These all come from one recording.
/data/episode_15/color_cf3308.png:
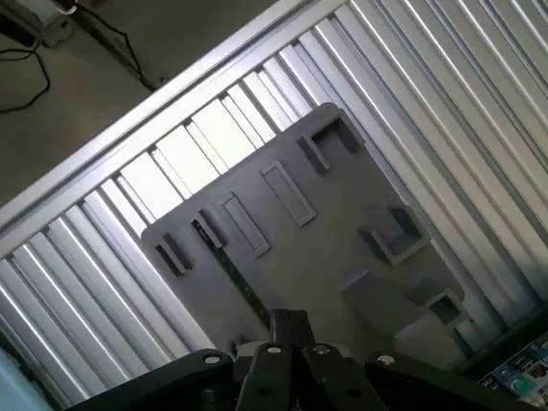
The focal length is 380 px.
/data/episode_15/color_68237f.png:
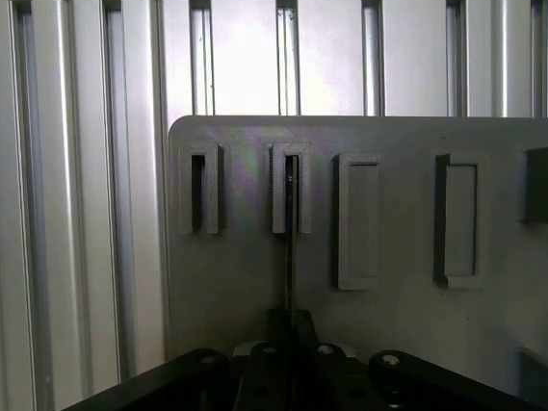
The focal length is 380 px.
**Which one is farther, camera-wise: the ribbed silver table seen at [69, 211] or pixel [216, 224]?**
ribbed silver table seen at [69, 211]

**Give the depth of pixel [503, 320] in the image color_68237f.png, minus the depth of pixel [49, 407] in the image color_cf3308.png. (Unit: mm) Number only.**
-122

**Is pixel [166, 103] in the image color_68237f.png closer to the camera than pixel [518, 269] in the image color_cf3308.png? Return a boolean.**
true

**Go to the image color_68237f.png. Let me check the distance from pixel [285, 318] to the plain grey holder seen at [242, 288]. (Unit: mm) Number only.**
29

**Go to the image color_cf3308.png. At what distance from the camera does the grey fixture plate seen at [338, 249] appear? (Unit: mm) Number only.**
334

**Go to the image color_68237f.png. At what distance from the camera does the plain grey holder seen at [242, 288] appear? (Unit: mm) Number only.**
170

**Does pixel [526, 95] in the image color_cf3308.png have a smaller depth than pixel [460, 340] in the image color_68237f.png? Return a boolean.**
false

